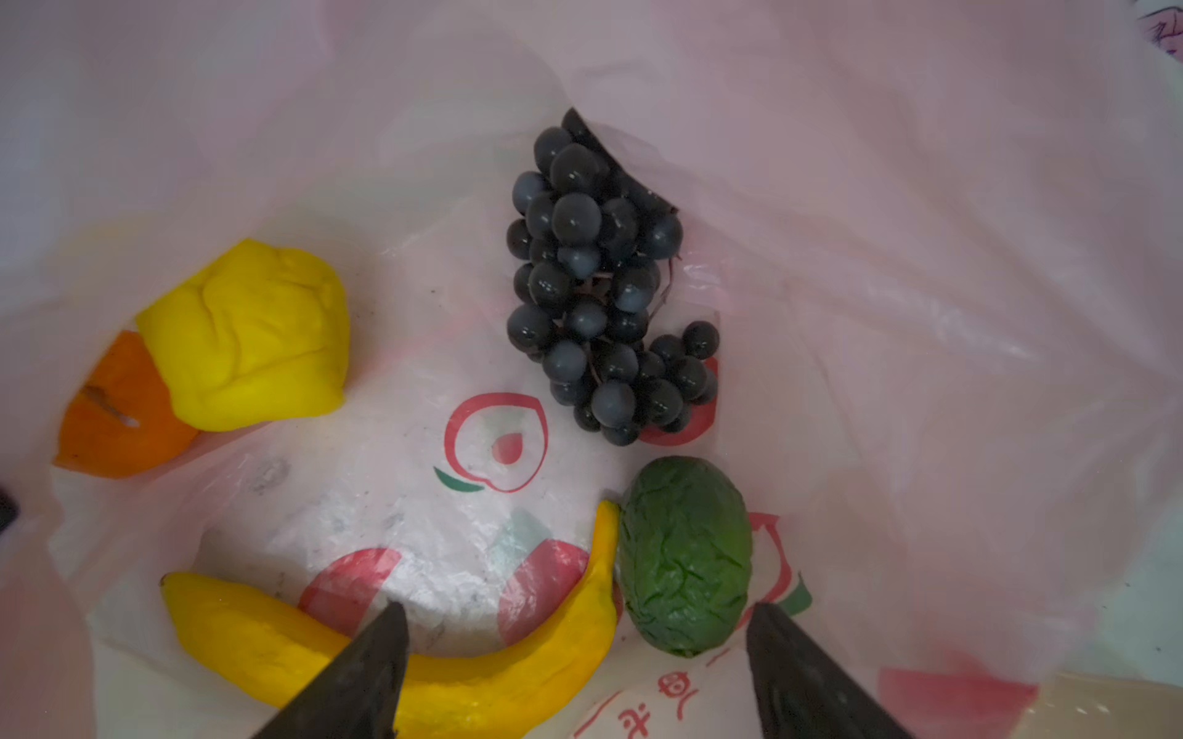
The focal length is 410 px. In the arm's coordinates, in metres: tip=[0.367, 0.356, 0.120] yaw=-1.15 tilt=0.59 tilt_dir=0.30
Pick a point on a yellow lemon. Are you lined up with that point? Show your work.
Yellow lemon: pixel (256, 332)
Going straight down, the gripper lands at: (565, 528)
Gap right in the picture ≈ -0.110 m
Gap up in the picture ≈ 0.072 m
Picture right, in the arm's axes = (cos(yaw), sin(yaw)) = (cos(-1.15), sin(-1.15)) = (0.408, -0.913)
Picture up, in the arm's axes = (-sin(yaw), cos(yaw)) = (0.913, 0.408)
Move = gap right × picture right + gap up × picture up = -0.110 × (0.408, -0.913) + 0.072 × (0.913, 0.408) = (0.021, 0.130) m
Target = tip + move = (0.367, 0.356) + (0.021, 0.130) = (0.388, 0.486) m
Length of the move = √(0.021² + 0.130²) = 0.132 m
Lined up (within 0.02 m)? 0.132 ≥ 0.02, so no
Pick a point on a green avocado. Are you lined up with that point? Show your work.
Green avocado: pixel (686, 557)
Going straight down, the gripper lands at: (565, 528)
Gap right in the picture ≈ 0.043 m
Gap up in the picture ≈ -0.001 m
Picture right, in the arm's axes = (cos(yaw), sin(yaw)) = (cos(-1.15), sin(-1.15)) = (0.408, -0.913)
Picture up, in the arm's axes = (-sin(yaw), cos(yaw)) = (0.913, 0.408)
Move = gap right × picture right + gap up × picture up = 0.043 × (0.408, -0.913) + (-0.001) × (0.913, 0.408) = (0.017, -0.040) m
Target = tip + move = (0.367, 0.356) + (0.017, -0.040) = (0.384, 0.316) m
Length of the move = √(0.017² + (-0.040)²) = 0.043 m
Lined up (within 0.02 m)? 0.043 ≥ 0.02, so no
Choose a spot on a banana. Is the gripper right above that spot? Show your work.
Banana: pixel (448, 671)
Going straight down, the gripper lands at: (565, 528)
Gap right in the picture ≈ -0.049 m
Gap up in the picture ≈ -0.053 m
Picture right, in the arm's axes = (cos(yaw), sin(yaw)) = (cos(-1.15), sin(-1.15)) = (0.408, -0.913)
Picture up, in the arm's axes = (-sin(yaw), cos(yaw)) = (0.913, 0.408)
Move = gap right × picture right + gap up × picture up = -0.049 × (0.408, -0.913) + (-0.053) × (0.913, 0.408) = (-0.068, 0.023) m
Target = tip + move = (0.367, 0.356) + (-0.068, 0.023) = (0.299, 0.379) m
Length of the move = √((-0.068)² + 0.023²) = 0.072 m
Lined up (within 0.02 m)? 0.072 ≥ 0.02, so no
